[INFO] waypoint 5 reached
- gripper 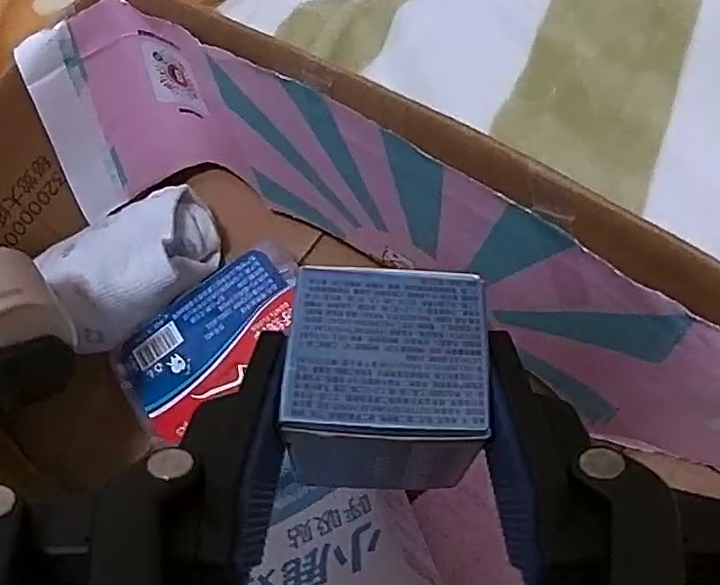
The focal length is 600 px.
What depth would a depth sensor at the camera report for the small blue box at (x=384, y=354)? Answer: 10.8 centimetres, roughly.
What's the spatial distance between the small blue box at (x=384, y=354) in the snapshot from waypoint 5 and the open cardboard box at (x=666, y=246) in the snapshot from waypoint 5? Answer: 5.9 centimetres
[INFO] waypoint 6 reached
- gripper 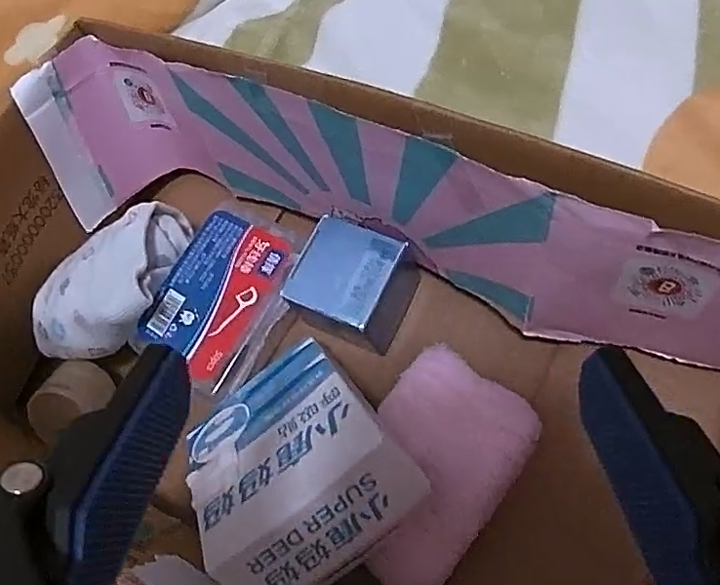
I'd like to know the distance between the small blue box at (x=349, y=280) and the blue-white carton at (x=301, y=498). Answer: Estimated: 9.0 centimetres.
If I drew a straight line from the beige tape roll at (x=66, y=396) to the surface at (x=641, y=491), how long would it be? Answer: 21.3 centimetres or so.
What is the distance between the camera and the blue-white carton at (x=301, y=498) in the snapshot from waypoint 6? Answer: Depth: 16.1 centimetres.
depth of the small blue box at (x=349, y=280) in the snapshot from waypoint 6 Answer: That's 22.4 centimetres.
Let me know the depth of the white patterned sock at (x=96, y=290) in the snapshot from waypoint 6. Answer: I'd estimate 23.1 centimetres.
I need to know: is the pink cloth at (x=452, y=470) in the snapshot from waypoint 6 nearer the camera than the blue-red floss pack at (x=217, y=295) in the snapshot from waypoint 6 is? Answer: yes
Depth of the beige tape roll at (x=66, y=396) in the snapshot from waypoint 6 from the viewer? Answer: Estimated at 22.2 centimetres.
